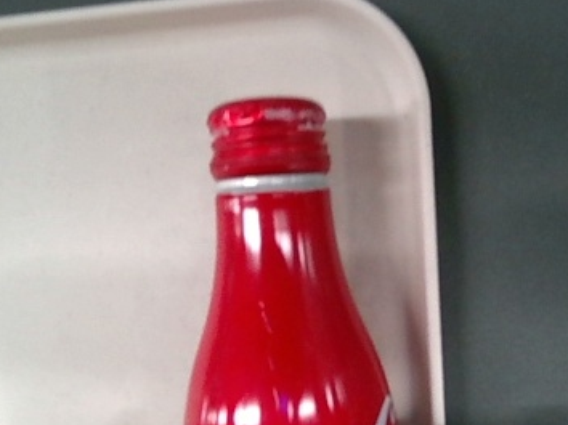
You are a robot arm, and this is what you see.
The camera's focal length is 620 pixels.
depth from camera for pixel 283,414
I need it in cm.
The depth is 13.4cm.
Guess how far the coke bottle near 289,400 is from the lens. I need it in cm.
Looks like 13.4cm.
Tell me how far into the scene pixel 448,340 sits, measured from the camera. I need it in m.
0.172m or so.
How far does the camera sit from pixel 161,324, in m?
Roughly 0.189m from the viewpoint.
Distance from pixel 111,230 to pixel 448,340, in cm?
Best guess: 10.5cm.
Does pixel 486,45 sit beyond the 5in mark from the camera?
Yes.
